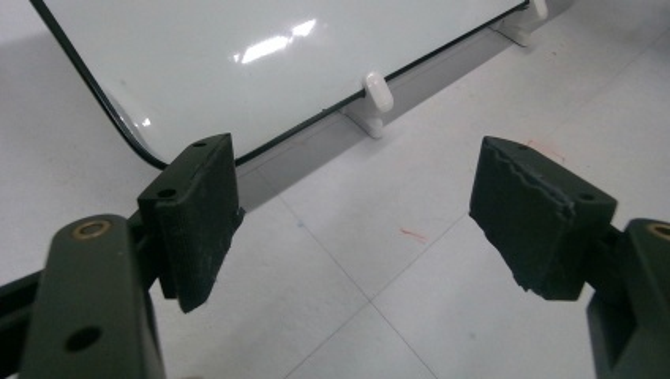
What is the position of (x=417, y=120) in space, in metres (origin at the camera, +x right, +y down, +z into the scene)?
(0.053, -0.045, 0.222)

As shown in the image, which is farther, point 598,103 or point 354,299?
point 598,103

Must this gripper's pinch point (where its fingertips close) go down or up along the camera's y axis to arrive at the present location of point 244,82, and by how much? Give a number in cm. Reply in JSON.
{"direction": "up", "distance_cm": 4.3}

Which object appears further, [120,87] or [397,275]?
[397,275]

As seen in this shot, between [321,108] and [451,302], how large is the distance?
0.371 feet

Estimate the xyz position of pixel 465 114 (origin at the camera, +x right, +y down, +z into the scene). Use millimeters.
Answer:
(87, -51, 230)

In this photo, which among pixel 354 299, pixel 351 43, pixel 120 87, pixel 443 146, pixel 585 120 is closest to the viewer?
pixel 120 87

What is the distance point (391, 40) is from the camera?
0.633 feet

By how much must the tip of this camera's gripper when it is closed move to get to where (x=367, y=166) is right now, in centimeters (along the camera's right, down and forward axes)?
(1.4, -0.9, 9.0)

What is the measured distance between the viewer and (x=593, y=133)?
23.5 centimetres

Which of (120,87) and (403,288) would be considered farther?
(403,288)

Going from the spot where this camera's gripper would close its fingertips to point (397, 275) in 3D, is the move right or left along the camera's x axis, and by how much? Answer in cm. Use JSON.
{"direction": "right", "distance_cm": 2.5}

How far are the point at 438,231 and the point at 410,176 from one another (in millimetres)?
36

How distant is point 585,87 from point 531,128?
0.077m

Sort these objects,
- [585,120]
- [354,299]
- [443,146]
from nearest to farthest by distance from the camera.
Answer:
[354,299]
[443,146]
[585,120]

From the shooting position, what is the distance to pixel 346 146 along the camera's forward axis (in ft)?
0.671

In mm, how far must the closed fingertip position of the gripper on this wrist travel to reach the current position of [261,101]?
72

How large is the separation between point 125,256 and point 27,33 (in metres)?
0.255

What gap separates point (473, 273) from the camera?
17.0 centimetres

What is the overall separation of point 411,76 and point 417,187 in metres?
0.094

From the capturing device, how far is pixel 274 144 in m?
0.162

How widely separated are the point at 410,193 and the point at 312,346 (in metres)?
0.095

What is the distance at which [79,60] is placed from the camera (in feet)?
0.409

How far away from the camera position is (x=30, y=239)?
15.4 centimetres

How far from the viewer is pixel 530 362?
15.1 centimetres

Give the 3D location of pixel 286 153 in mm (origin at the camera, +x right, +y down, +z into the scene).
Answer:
(-28, -20, 196)

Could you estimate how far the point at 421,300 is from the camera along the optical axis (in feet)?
0.526
